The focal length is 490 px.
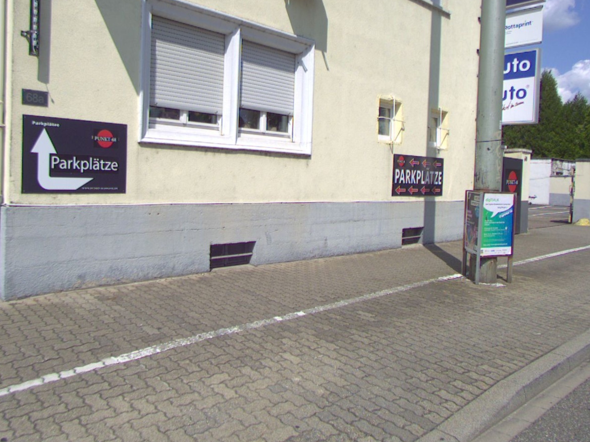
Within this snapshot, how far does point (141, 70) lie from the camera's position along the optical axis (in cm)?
576

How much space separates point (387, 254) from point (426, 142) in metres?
2.82

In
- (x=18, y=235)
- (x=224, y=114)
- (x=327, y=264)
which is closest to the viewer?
(x=18, y=235)

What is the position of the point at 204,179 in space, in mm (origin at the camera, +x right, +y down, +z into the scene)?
(-1237, -541, 6607)

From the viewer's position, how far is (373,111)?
30.2 feet

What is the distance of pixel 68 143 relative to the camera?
17.0ft

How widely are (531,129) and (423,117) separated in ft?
197

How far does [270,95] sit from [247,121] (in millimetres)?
533

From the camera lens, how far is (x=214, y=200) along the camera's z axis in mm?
6748

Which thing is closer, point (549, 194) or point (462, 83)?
point (462, 83)

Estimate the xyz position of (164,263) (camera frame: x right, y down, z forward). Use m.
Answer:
(-1.67, 0.52, 6.19)

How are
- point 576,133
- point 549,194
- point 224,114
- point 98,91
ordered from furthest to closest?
point 576,133
point 549,194
point 224,114
point 98,91

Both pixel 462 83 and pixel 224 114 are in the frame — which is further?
pixel 462 83

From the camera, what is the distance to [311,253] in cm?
818

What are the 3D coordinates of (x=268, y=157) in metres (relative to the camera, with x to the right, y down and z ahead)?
(-0.40, -0.93, 7.43)

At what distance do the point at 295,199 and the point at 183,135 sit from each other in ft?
7.52

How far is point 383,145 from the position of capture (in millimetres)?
9528

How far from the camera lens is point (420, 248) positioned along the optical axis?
10.1m

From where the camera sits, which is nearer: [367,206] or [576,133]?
[367,206]

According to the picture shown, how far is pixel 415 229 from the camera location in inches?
425

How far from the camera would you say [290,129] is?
806 cm

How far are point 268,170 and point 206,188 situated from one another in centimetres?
116

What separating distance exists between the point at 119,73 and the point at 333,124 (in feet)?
13.0
